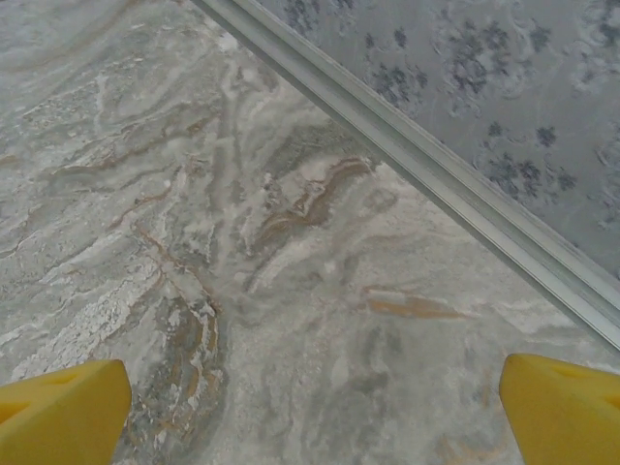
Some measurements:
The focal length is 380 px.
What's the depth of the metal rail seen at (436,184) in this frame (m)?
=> roughly 0.24 meters
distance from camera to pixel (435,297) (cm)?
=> roughly 20 centimeters
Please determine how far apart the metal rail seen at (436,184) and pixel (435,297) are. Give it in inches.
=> roughly 3 inches
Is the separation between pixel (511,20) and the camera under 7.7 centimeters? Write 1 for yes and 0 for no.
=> 0
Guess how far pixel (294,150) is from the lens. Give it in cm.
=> roughly 24 centimeters
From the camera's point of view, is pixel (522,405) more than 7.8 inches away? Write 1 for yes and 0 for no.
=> 0
